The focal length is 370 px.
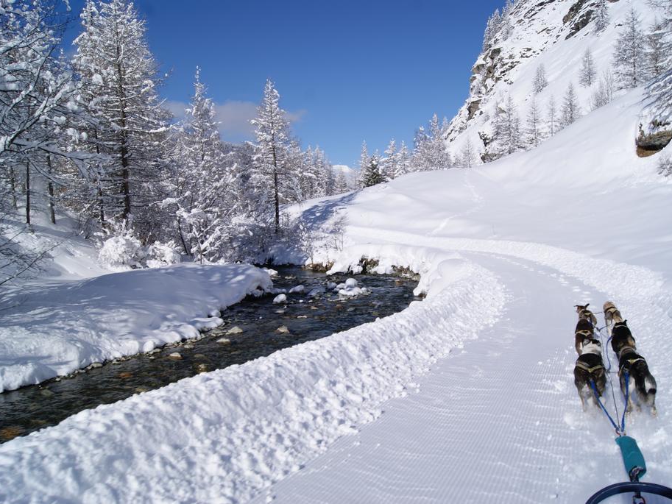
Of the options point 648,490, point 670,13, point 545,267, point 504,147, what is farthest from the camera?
point 504,147

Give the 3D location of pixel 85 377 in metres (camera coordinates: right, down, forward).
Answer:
(-6.03, 3.03, 9.25)

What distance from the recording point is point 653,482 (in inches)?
121

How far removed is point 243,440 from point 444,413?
8.33 feet

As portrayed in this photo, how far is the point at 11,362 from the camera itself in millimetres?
8790

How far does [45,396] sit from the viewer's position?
8.16m

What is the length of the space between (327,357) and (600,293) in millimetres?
9130

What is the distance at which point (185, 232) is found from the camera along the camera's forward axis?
23.7 meters

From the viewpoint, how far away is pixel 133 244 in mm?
18259

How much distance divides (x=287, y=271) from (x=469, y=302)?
1873 cm

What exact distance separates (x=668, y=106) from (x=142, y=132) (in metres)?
33.1

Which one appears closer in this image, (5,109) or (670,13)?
(5,109)

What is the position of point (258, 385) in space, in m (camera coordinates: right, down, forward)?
(-1.06, 1.84, 5.19)

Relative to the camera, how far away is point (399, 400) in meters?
5.41

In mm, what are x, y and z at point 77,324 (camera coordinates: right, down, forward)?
(-7198, 2034, 10730)

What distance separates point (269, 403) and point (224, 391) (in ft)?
2.05

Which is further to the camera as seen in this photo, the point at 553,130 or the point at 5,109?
the point at 553,130

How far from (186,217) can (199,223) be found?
4.94 feet

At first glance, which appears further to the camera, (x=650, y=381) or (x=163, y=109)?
(x=163, y=109)

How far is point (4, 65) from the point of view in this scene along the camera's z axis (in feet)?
20.9

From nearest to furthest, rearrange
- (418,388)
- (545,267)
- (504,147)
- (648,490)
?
(648,490), (418,388), (545,267), (504,147)

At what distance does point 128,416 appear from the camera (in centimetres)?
418

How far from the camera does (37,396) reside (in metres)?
8.16
